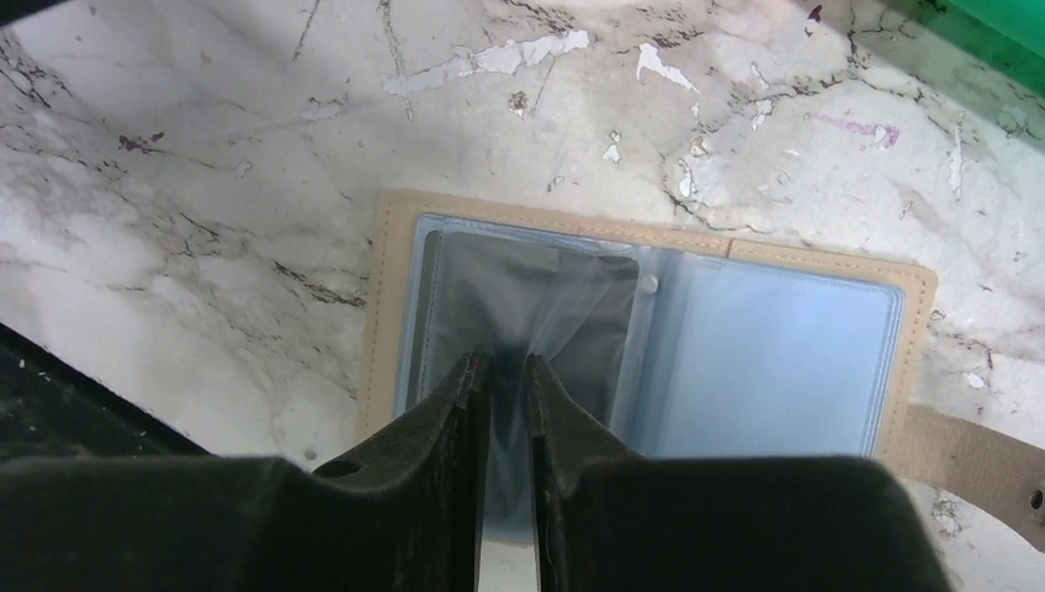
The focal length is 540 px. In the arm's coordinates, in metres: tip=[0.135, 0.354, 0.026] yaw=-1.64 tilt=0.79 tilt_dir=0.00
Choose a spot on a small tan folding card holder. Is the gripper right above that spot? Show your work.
Small tan folding card holder: pixel (731, 345)
Spot straight below the gripper: (511, 358)
Offset right in the image ~ 0.065 m
Offset up in the image ~ 0.003 m
Image right, in the arm's axes = (cos(yaw), sin(yaw)) = (cos(-1.64), sin(-1.64)) = (-0.069, -0.998)
Image up, in the arm's axes = (-sin(yaw), cos(yaw)) = (0.998, -0.069)
Move = offset right * image right + offset up * image up = 0.065 * (-0.069, -0.998) + 0.003 * (0.998, -0.069) = (-0.001, -0.065) m
New position = tip + move = (0.135, 0.354) + (-0.001, -0.065) = (0.134, 0.289) m
Distance to move = sqrt((-0.001)**2 + (-0.065)**2) = 0.065 m
Lined up (within 0.02 m)? 0.065 >= 0.02, so no
